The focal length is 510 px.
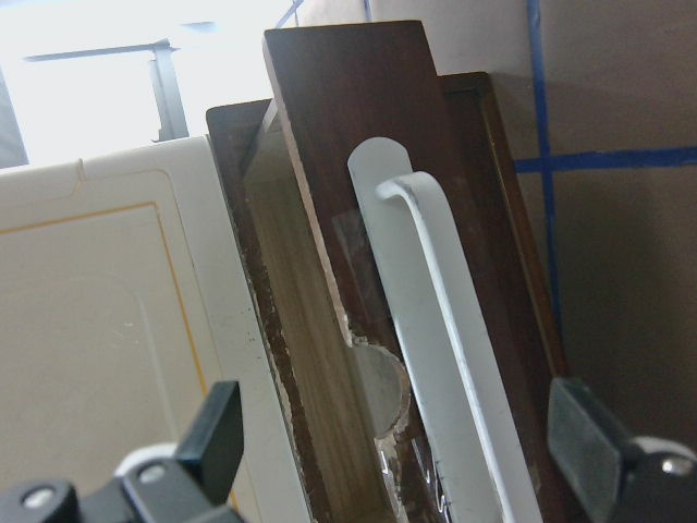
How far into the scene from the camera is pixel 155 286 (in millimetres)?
294

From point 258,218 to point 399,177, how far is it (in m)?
0.13

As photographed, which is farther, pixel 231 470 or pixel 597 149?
pixel 597 149

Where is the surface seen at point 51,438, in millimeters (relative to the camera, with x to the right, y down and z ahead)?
(-162, 95, 270)

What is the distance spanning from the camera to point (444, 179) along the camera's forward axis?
0.771 ft

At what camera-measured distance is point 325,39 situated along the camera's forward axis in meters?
0.22

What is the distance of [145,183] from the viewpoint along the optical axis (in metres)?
0.30

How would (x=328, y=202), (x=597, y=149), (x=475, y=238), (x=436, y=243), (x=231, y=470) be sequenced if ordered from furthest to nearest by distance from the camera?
(x=597, y=149) > (x=475, y=238) > (x=328, y=202) > (x=436, y=243) > (x=231, y=470)

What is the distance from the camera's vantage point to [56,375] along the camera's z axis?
273 mm

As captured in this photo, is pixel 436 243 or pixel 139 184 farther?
pixel 139 184

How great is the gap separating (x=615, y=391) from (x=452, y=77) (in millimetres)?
242

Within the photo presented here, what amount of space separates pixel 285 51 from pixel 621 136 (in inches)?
7.54

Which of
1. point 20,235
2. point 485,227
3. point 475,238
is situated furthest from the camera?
point 485,227

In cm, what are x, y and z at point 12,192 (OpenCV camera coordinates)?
(-18.4, -3.6, 27.1)

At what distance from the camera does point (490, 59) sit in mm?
367

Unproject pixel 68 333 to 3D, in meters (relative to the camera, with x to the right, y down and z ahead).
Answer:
(-0.157, 0.040, 0.277)

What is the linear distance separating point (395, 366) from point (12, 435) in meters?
0.21

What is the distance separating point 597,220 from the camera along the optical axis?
31.6 cm

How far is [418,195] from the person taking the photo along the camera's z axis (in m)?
0.19

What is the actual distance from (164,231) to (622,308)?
28.2 centimetres

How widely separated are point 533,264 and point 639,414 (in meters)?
0.12

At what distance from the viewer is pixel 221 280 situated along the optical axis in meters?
0.31

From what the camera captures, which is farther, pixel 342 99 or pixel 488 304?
pixel 488 304
